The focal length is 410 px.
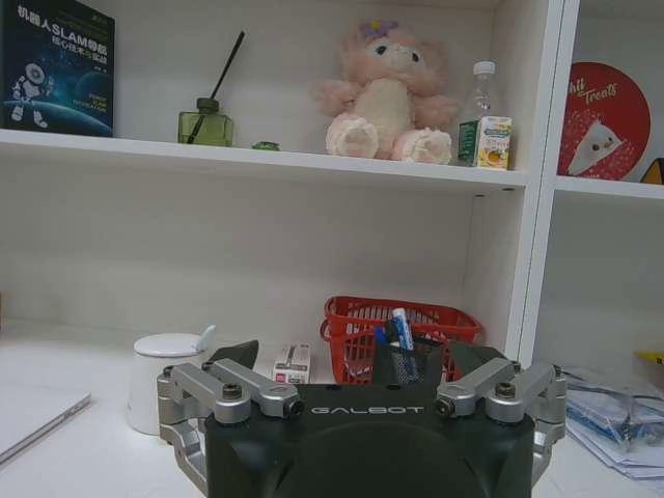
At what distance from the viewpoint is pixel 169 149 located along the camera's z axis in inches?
21.35

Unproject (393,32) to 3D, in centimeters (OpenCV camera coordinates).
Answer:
(9.7, -36.8, 67.0)

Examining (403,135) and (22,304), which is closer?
(403,135)

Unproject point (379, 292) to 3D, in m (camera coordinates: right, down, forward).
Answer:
(0.086, 0.069, 0.785)

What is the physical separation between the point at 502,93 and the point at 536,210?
0.227m

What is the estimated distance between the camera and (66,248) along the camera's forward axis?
807mm

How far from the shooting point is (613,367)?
782 mm

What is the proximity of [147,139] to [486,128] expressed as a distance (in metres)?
0.604

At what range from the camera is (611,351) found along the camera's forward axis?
2.556 feet

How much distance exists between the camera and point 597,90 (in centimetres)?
66.8

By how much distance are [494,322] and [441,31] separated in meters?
0.526

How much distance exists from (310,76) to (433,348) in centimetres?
52.3

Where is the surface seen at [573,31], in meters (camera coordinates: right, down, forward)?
(0.284, -0.268, 0.483)

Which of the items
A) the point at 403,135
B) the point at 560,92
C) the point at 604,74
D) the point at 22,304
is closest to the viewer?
the point at 560,92

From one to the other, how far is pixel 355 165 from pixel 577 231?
0.488 meters

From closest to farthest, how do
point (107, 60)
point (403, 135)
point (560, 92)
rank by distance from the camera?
point (560, 92) → point (403, 135) → point (107, 60)

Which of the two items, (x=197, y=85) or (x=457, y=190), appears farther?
(x=197, y=85)

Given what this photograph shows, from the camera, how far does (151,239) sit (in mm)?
796

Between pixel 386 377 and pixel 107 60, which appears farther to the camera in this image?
pixel 107 60

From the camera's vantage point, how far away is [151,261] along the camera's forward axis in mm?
800

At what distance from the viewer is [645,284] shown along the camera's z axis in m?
0.765

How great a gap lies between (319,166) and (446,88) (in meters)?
0.358

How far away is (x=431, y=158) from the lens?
0.573 m
